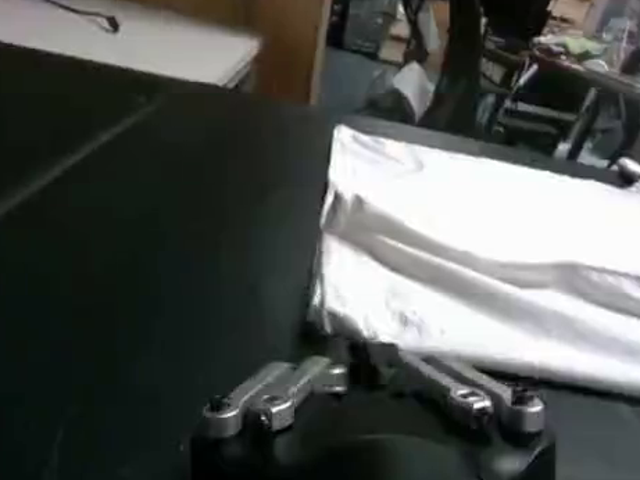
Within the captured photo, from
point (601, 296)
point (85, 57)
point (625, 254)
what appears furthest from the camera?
point (85, 57)

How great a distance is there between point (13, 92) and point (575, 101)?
157.71 inches

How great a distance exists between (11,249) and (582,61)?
227.7 cm

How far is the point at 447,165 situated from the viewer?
473 millimetres

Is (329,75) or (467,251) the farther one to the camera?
(329,75)

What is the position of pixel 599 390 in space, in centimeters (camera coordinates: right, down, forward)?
(14.6, 7.9, 23.3)

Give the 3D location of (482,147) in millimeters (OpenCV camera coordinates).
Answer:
(212, -120, 590)

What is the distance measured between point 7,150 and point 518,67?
2.325 m

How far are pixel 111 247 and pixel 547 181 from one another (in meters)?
0.434

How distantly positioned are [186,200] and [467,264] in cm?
20.4

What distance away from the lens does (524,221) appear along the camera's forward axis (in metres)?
0.381

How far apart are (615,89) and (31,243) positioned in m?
1.973

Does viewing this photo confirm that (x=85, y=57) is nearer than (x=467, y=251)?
No

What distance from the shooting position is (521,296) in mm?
275

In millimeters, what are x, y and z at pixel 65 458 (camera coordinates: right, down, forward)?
(-91, 79, 167)

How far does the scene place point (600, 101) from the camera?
7.497 ft

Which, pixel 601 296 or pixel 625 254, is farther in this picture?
pixel 625 254

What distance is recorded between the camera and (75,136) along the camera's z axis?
1.290 ft

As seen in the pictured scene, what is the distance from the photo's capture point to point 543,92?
3.719 metres

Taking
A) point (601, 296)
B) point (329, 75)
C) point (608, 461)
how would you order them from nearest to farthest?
point (608, 461)
point (601, 296)
point (329, 75)

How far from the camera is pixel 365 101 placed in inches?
157.84

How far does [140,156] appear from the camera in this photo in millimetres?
384

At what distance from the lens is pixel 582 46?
81.53 inches
